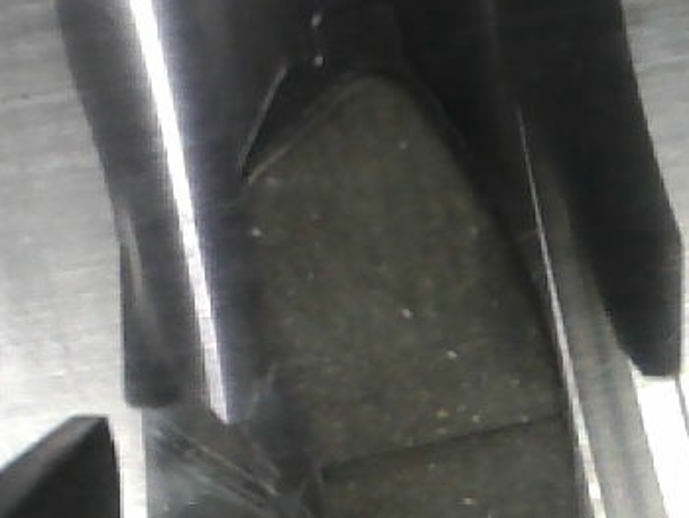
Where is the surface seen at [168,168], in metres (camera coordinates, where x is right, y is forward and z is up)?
(-0.025, 0.140, 0.013)

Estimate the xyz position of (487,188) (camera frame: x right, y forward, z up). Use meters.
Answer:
(0.020, 0.133, 0.010)

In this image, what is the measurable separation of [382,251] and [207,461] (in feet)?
0.152

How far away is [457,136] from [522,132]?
0.010 m

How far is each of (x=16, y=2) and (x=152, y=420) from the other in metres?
0.064

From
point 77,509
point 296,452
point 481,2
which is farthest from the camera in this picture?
point 296,452

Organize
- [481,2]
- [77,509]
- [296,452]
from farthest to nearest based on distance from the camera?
[296,452] > [481,2] > [77,509]

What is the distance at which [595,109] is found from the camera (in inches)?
5.32

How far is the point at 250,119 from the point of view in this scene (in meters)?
0.136

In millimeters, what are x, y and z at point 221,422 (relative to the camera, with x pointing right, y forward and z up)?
(-18, 151, -25)

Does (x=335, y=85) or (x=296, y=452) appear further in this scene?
(x=296, y=452)

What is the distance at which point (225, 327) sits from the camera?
0.147m

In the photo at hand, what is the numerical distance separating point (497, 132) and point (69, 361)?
0.239 feet

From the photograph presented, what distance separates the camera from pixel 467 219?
13.1cm

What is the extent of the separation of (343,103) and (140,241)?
4.0 centimetres

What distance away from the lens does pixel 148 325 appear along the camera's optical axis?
0.496ft

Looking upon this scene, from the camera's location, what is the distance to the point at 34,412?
154mm

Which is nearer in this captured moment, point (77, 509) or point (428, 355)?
point (77, 509)

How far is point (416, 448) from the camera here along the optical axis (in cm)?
14.0

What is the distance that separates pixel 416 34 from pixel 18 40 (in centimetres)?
5.4

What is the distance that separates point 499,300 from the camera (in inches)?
5.25

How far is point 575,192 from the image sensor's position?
0.453 feet

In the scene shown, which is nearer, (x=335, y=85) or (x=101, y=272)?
(x=335, y=85)
